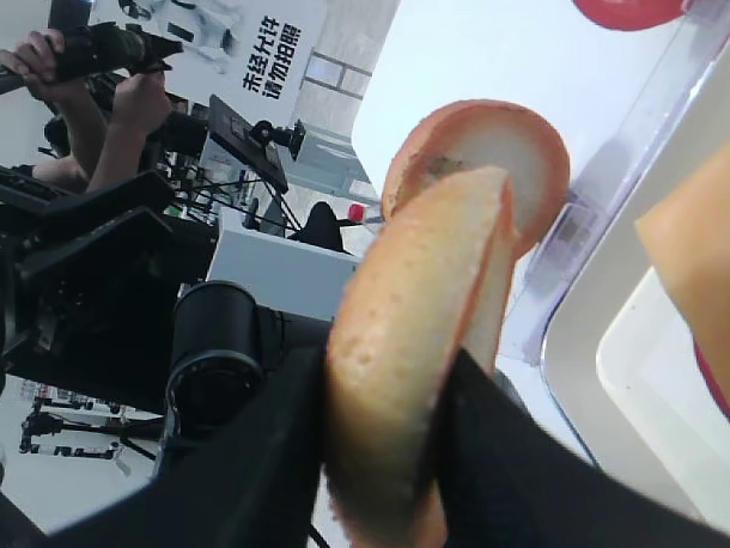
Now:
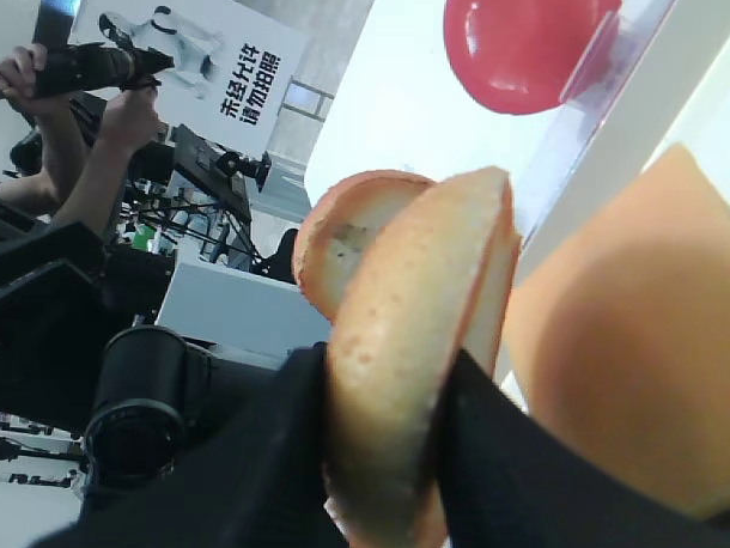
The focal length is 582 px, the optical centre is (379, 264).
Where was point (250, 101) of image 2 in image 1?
[272, 74]
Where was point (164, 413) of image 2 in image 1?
[244, 363]
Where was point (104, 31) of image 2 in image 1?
[124, 8]
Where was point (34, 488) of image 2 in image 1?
[78, 460]
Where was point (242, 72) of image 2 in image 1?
[263, 45]
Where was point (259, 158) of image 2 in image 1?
[291, 127]
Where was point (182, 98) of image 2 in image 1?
[204, 74]
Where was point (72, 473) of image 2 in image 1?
[114, 445]
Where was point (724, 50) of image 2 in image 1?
out of view
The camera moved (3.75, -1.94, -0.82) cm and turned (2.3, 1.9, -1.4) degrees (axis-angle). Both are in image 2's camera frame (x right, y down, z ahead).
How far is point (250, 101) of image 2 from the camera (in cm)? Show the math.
Same point in image 1: (272, 74)
Lens distortion: small
With the camera's turn undone = (272, 74) rotated by (-2.3, -1.9, 1.4) degrees = (258, 96)
Parallax in x = 258 − 250 = 8 px, too small to triangulate
Estimated depth ≈ 280.6 cm
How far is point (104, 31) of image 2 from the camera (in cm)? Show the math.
Same point in image 1: (124, 8)
Lens distortion: small
With the camera's turn undone = (124, 8) rotated by (-2.3, -1.9, 1.4) degrees = (111, 26)
Parallax in x = 111 − 104 = 7 px, too small to triangulate
Estimated depth ≈ 256.3 cm
